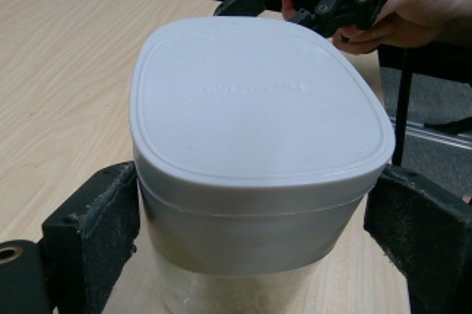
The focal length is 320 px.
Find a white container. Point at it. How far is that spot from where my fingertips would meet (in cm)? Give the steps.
Where the fingertips would meet: pixel (252, 181), depth ≈ 11.4 cm
White container: pixel (262, 130), depth ≈ 7.6 cm
Ahead = object depth - fingertip depth = 7.6 - 11.4 = -3.8 cm
Right of the fingertips ≈ -0.1 cm
Down from the fingertips ≈ -1.5 cm
Total distance = sqrt(ahead^2 + right^2 + down^2) = sqrt((-3.8)^2 + (-0.1)^2 + (-1.5)^2) = 4.1 cm
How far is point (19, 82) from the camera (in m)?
0.277
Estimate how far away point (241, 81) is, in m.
0.088
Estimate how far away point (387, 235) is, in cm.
8.5
